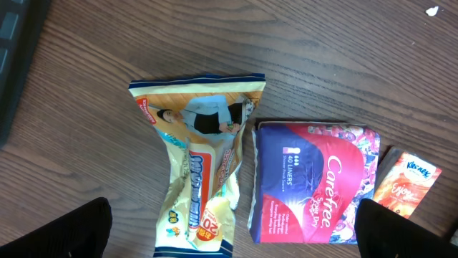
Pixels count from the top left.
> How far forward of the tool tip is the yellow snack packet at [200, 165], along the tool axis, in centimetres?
Approx. 10.3 cm.
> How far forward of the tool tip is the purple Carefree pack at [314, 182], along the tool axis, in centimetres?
Approx. 11.1 cm.
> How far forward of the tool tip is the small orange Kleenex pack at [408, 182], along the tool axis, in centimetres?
Approx. 13.9 cm.
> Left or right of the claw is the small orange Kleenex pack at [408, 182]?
Right.
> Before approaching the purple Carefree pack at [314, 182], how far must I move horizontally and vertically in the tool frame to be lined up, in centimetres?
Move 8.4 cm to the right and 7.4 cm down.
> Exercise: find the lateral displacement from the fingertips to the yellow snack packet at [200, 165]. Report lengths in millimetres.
That's 25 mm to the left.
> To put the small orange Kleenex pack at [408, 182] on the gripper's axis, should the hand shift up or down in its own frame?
It's down.
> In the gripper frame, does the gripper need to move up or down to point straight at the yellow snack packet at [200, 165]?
In the gripper's own frame, pointing straight at the yellow snack packet at [200, 165] requires the gripper to move down.
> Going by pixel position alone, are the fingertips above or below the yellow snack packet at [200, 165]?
The fingertips appear below the yellow snack packet at [200, 165] in the shot.
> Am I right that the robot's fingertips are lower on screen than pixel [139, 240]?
No.
